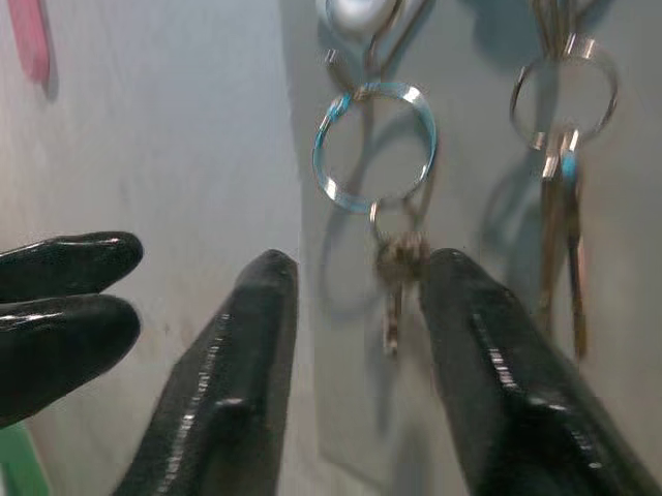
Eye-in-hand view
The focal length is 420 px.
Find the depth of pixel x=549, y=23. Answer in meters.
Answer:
Approximately 0.098 m.
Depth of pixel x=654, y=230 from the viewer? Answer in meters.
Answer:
Roughly 0.091 m.
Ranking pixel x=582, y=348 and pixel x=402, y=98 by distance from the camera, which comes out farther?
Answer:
Pixel x=402, y=98.
